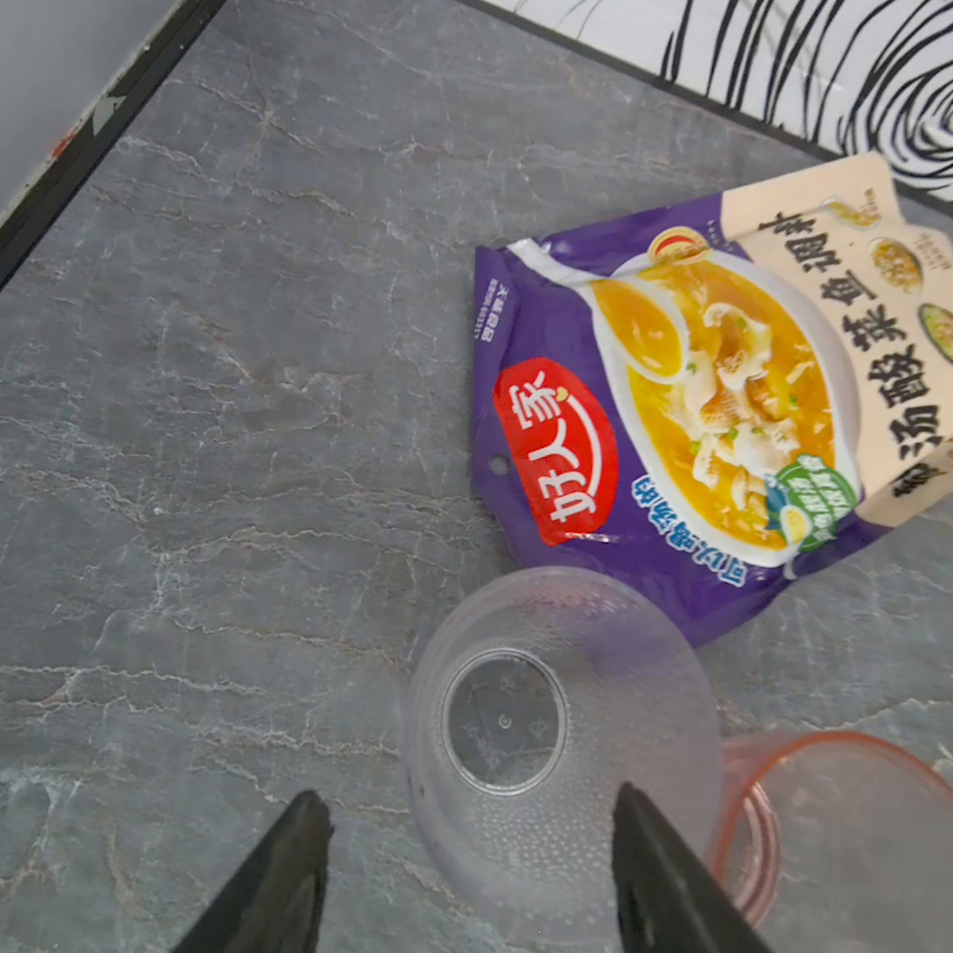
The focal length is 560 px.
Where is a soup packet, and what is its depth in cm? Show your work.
Location: (750, 367)
Edges: (487, 504), (951, 246)
Size in pixels = √((951 - 487)² + (504 - 246)²) = 531 px
True size ≈ 23.4 cm
Distance from the camera = focal length × true size / size in pixels = 560 × 23.4 / 531 = 24.7 cm
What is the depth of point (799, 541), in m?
0.218
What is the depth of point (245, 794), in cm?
18.2
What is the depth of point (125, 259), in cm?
23.3
